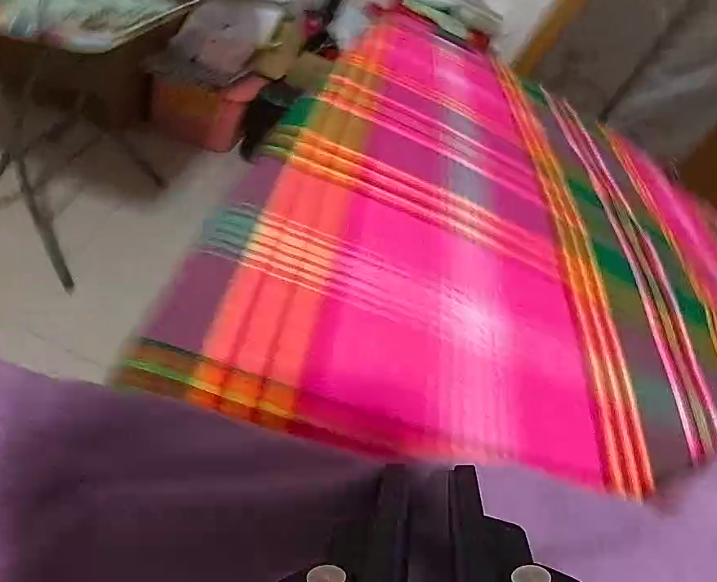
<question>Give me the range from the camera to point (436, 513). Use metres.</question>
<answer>The depth is 0.115 m.</answer>
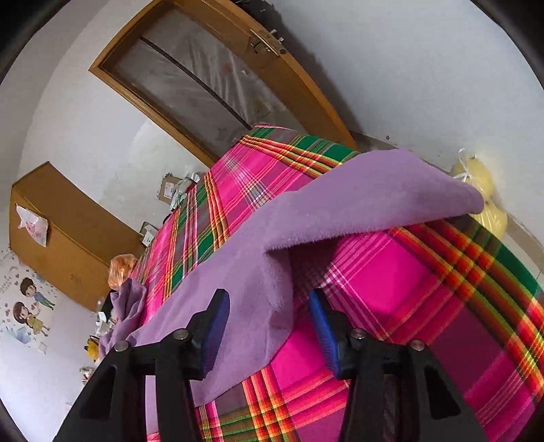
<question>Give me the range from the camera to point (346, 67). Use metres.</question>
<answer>The depth is 0.691 m.</answer>
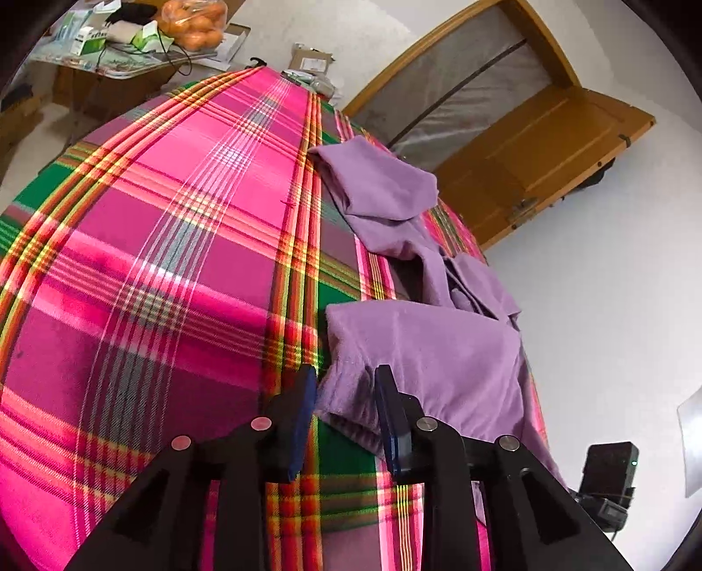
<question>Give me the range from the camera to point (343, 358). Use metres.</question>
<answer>The depth is 0.133 m.</answer>
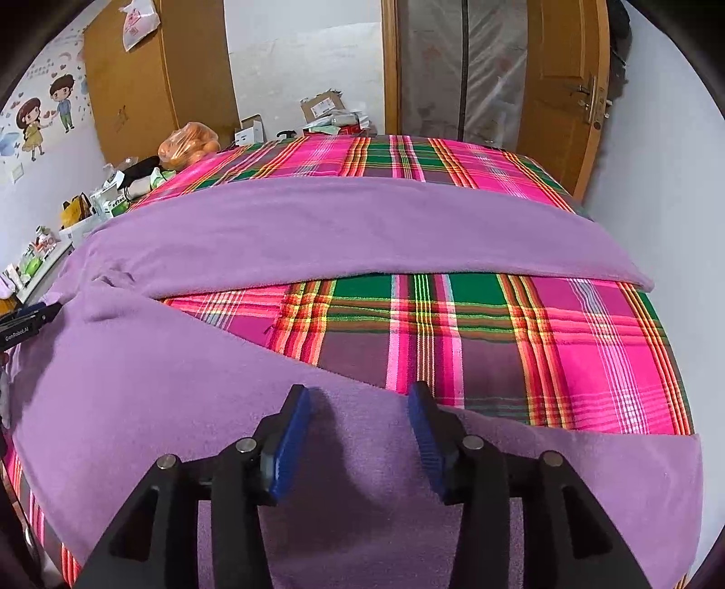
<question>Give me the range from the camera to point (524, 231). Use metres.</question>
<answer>The depth is 0.214 m.</answer>
